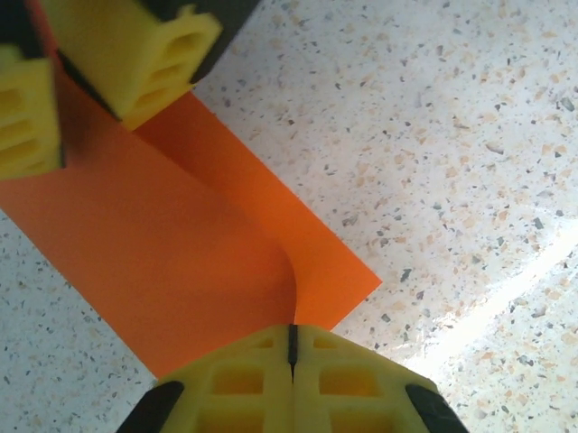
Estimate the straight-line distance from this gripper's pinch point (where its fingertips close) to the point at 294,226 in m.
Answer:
0.05

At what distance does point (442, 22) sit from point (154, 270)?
0.473 ft

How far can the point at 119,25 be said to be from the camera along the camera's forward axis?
2.83 inches

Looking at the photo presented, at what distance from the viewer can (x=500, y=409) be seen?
0.13 metres

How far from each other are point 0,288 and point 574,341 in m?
0.24

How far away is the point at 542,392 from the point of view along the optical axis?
0.405 feet

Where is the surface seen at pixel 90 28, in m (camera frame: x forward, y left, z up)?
(0.080, 0.045, 0.043)

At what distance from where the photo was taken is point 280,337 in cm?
8.1

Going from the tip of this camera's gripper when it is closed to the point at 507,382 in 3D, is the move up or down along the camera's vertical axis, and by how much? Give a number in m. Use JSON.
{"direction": "down", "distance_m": 0.026}

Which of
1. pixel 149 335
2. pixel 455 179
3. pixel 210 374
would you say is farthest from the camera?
pixel 149 335

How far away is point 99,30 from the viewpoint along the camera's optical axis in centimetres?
7.8

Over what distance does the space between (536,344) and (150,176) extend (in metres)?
0.16

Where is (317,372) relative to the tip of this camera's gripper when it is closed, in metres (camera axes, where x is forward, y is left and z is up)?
(-0.026, -0.004, 0.004)

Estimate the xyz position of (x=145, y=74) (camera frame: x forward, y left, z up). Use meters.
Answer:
(0.077, 0.032, 0.031)

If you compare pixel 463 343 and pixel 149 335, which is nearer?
pixel 463 343

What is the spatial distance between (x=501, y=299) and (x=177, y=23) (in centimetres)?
13.2

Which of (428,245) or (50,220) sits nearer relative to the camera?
(428,245)

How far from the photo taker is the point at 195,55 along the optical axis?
8.3cm

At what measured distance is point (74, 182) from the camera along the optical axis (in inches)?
5.59

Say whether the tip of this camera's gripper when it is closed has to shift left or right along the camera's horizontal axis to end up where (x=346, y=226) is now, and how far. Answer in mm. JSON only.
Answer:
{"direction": "right", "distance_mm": 21}

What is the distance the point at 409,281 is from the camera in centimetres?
13.1

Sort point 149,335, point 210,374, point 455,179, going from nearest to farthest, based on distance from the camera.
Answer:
1. point 210,374
2. point 455,179
3. point 149,335

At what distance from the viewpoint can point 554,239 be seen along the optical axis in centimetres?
12.1

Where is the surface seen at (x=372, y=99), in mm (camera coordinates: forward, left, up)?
(130, -31, 43)

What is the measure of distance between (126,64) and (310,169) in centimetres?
7.5

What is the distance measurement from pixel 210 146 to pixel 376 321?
0.310ft
